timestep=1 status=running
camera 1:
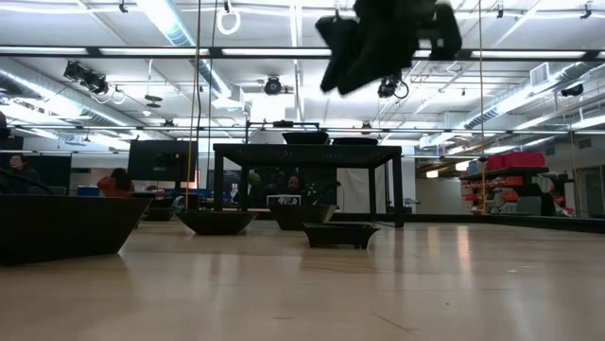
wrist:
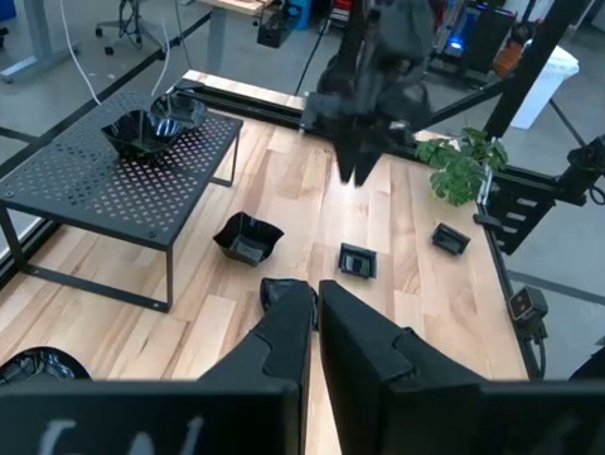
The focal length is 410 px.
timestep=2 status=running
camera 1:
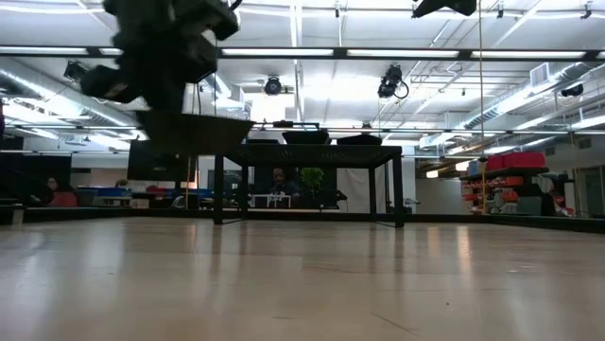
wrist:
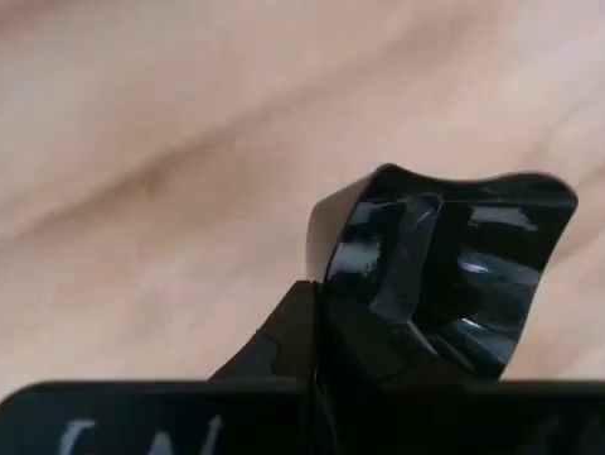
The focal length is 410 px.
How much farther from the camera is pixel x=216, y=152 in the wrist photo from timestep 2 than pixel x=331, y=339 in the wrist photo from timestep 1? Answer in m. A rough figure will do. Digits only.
0.1

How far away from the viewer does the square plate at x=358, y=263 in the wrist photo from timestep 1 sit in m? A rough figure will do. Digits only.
0.7

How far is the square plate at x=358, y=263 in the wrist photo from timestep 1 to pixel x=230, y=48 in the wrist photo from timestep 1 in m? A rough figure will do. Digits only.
3.2

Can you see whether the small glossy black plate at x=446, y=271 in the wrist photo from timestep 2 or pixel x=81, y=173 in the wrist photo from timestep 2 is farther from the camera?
pixel x=81, y=173 in the wrist photo from timestep 2

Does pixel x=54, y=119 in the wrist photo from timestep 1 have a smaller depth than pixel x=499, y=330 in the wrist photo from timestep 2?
Nope.

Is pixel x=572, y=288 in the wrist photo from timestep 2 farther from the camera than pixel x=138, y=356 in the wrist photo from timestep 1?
Nope.

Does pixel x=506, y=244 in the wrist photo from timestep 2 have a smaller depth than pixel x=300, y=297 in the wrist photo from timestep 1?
Nope.

